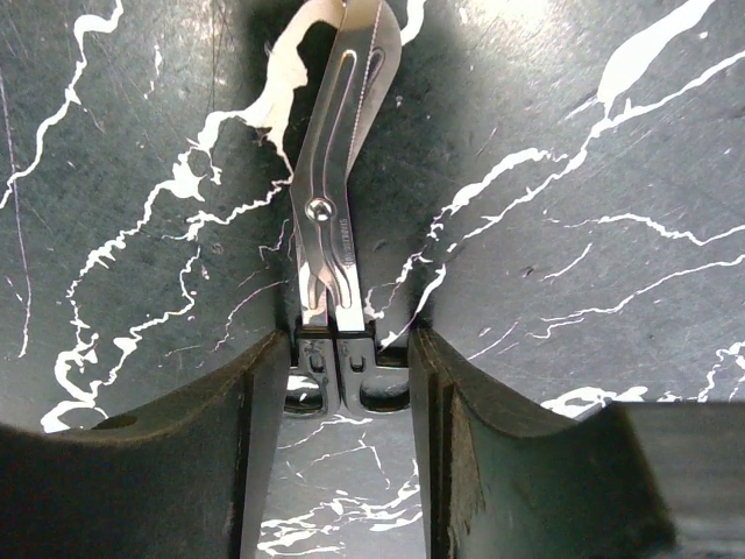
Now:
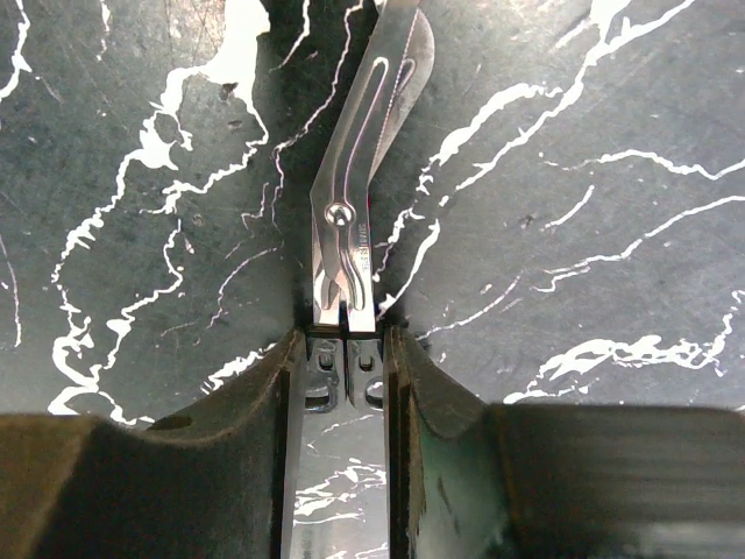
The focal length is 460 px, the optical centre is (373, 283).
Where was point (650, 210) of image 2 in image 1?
[642, 269]
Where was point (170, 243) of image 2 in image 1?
[187, 269]
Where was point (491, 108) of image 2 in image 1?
[502, 168]
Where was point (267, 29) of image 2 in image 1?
[304, 83]
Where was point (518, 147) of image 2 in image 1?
[524, 203]
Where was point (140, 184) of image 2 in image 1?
[166, 212]
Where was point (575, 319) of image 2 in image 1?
[567, 366]
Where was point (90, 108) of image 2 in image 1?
[129, 140]
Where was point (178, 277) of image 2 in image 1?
[190, 301]
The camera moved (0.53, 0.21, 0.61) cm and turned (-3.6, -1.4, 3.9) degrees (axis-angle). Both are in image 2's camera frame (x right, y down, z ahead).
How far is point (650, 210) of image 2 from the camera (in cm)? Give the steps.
Match in image 1: (642, 269)
Lens distortion: small
Without the rotation = (642, 269) rotated by (3.6, 1.4, -3.9) degrees = (656, 221)
Shift in y = 221 - 210 = 11 px
Pixels from centre = 221 - 283 = -62 px
Depth = (focal length * move down - pixels from centre * move ahead) / shift = (460 * 0.21 - (-62) * 0.61) / 11 = (96.6 - (-37.82)) / 11 = 134.42 / 11 = 12.2 cm
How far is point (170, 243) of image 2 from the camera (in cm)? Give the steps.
Match in image 1: (187, 269)
Lens distortion: small
Without the rotation = (187, 269) rotated by (3.6, 1.4, -3.9) degrees = (198, 253)
Shift in x = 198 - 170 = 28 px
Pixels from centre = 198 - 373 = -175 px
Depth = (focal length * move right - pixels from centre * move ahead) / shift = (460 * 0.53 - (-175) * 0.61) / 28 = (243.8 - (-106.75)) / 28 = 350.55 / 28 = 12.5 cm
